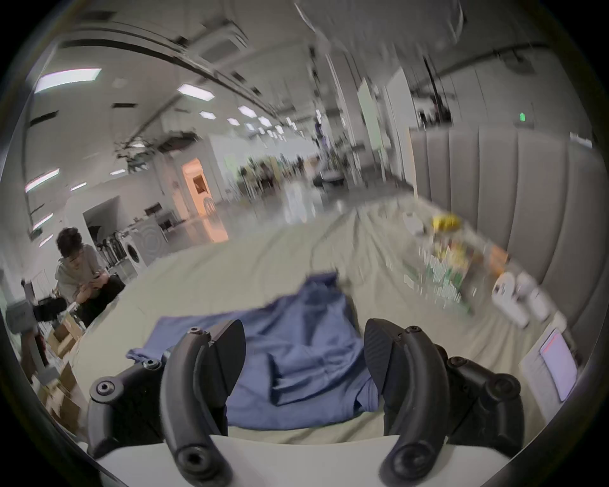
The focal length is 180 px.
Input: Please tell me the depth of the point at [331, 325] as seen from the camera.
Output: 0.35 meters from the camera.
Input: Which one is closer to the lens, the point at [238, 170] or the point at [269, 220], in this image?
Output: It's the point at [269, 220].
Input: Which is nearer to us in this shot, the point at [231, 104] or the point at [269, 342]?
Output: That would be the point at [269, 342].
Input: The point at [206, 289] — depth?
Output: The depth is 0.58 meters.
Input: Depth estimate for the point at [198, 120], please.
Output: 5.19 meters.
